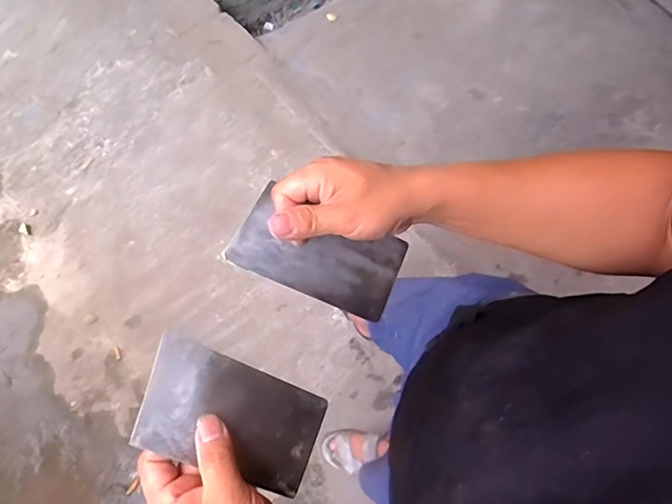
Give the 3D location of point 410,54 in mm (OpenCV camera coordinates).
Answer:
(268, -714, 1746)

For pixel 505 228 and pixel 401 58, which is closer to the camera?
pixel 505 228

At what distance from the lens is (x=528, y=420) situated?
0.29m

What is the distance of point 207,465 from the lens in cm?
30.2

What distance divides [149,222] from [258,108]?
0.52m

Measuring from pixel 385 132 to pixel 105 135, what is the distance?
94.3 cm

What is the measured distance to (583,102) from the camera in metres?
1.77

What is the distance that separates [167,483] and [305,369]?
1.10 meters

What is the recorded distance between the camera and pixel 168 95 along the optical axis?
5.202 ft

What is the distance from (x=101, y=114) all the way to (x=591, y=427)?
68.74 inches

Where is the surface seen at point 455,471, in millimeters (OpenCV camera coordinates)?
(80, 148, 327)

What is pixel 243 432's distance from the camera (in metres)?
0.34

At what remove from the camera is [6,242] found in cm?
153.3

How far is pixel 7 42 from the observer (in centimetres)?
168.8

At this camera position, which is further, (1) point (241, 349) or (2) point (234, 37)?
(2) point (234, 37)

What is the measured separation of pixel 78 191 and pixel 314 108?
83.3 centimetres

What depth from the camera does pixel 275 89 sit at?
1615mm

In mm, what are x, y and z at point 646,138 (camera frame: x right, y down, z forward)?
(1092, -399, 1745)

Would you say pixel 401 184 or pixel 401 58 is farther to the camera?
pixel 401 58

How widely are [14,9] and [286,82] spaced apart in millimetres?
1064

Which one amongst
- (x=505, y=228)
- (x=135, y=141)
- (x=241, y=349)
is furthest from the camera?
(x=135, y=141)

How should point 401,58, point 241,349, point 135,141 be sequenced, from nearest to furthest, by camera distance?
1. point 241,349
2. point 135,141
3. point 401,58

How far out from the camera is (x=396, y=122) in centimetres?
158.3
